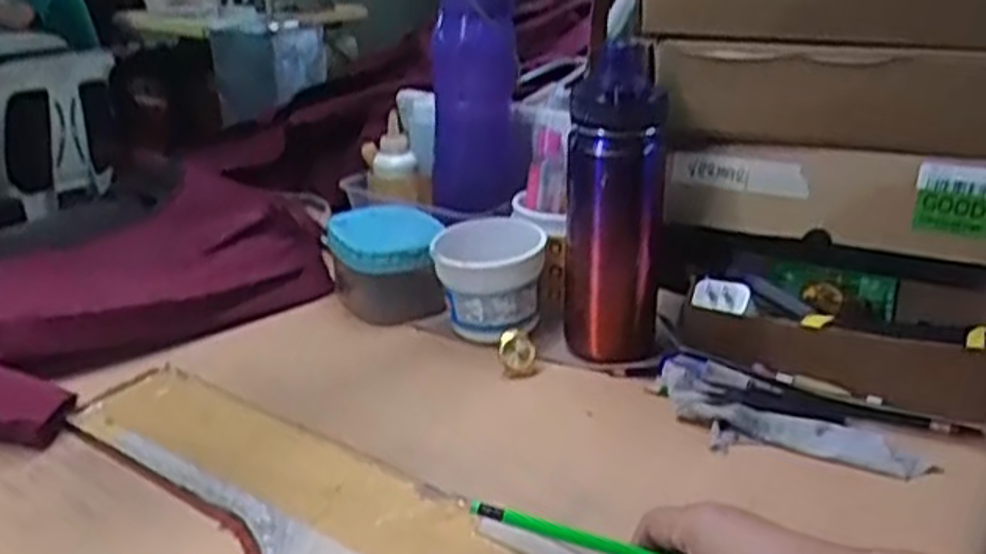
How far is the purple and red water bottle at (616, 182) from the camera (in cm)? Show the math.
Endpoints: (618, 40), (612, 364)
True size: about 24.9 cm
Apparent size = sqrt((618 - 612)^2 + (364 - 40)^2) = 324 px
Focal length: about 930 px
Depth = focal length * true size / apparent size = 930 * 24.9 / 324 = 71.5 cm
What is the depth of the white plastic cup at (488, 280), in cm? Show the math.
Endpoints: (490, 216), (490, 344)
True size: about 10.6 cm
Apparent size = 344 - 216 = 128 px
Depth = focal length * true size / apparent size = 930 * 10.6 / 128 = 77.0 cm
